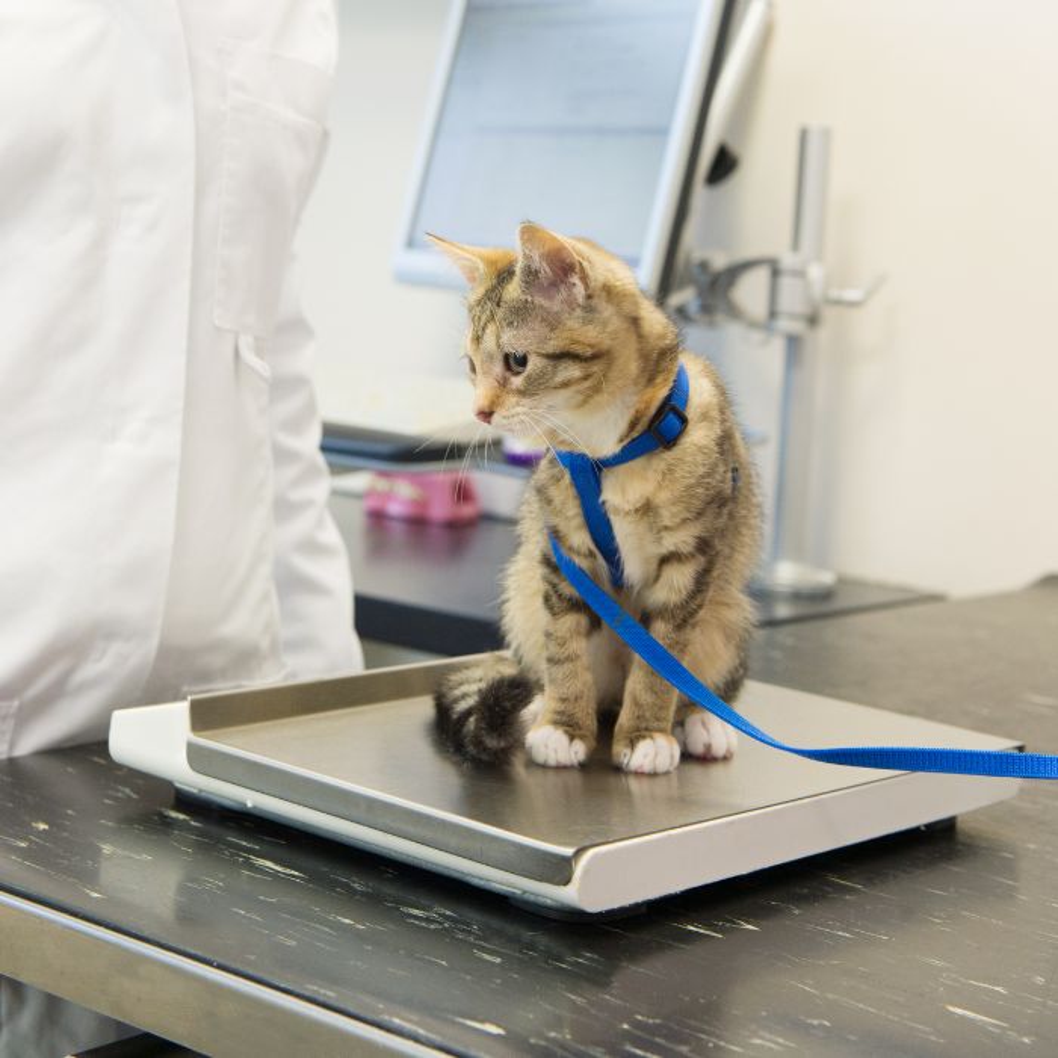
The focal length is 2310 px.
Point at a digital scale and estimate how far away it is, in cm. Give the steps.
Pixel: (541, 809)
Edge pixels: (111, 748), (1010, 794)
Apparent size = sqrt((1010 - 111)^2 + (794 - 748)^2) = 900 px
True size: about 44.4 cm
Distance = focal length * true size / apparent size = 2310 * 44.4 / 900 = 114.0 cm
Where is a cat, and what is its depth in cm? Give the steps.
Pixel: (653, 504)
Edge pixels: (576, 241), (631, 771)
Apparent size = sqrt((631 - 576)^2 + (771 - 241)^2) = 533 px
True size: about 28.0 cm
Distance = focal length * true size / apparent size = 2310 * 28.0 / 533 = 121.4 cm
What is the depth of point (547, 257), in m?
1.18
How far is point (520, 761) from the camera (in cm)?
118.9
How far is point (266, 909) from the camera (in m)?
1.07
